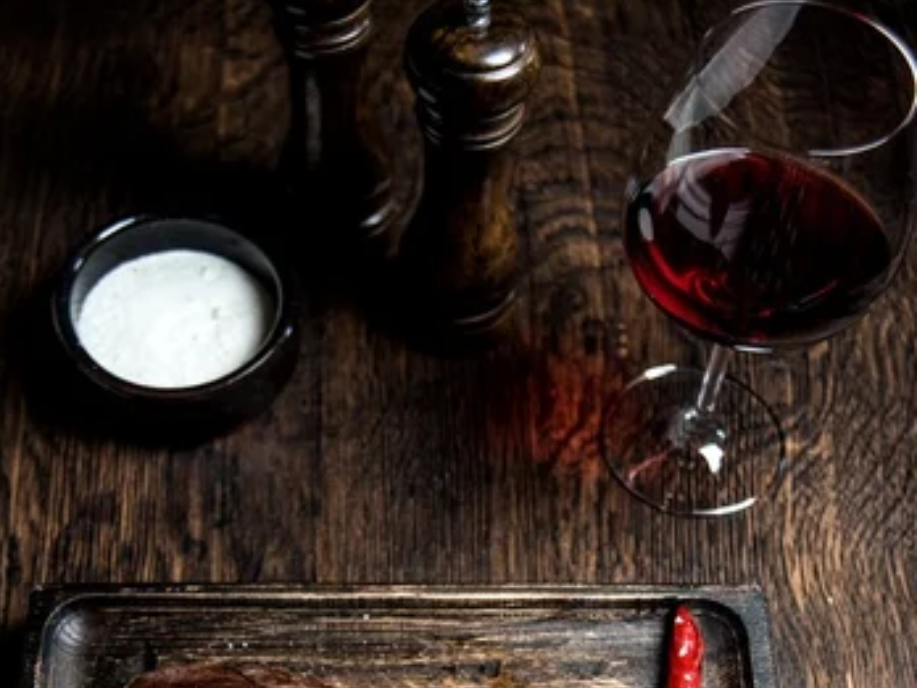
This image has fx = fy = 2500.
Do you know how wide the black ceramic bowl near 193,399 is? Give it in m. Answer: Approx. 0.109 m
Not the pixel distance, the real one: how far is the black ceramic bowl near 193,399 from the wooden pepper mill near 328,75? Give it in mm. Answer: Approx. 159 mm
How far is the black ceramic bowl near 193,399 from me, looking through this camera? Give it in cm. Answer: Approx. 108.4 cm
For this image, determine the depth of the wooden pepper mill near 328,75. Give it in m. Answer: Approx. 1.112 m
